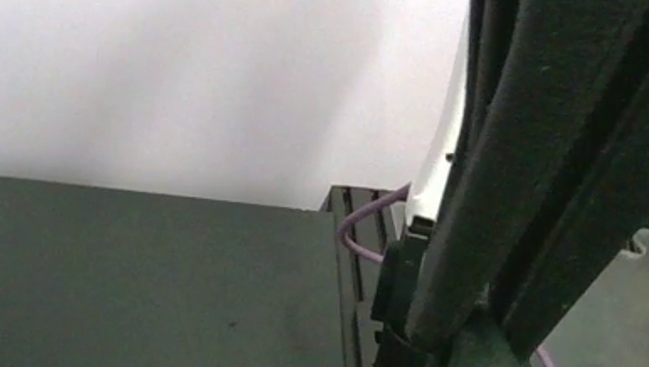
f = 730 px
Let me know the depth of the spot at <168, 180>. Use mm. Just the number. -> 738
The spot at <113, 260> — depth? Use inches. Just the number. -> 23.2
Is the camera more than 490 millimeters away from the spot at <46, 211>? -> Yes
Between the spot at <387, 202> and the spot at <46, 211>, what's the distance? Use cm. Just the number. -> 31.8
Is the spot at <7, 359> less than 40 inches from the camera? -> Yes
